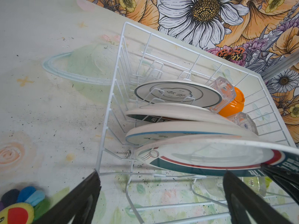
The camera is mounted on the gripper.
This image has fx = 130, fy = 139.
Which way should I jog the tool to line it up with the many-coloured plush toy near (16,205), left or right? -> Left.
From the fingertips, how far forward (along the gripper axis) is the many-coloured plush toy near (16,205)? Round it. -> 4 cm.
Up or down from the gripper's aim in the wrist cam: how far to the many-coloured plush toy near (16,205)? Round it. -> Down: 10 cm.
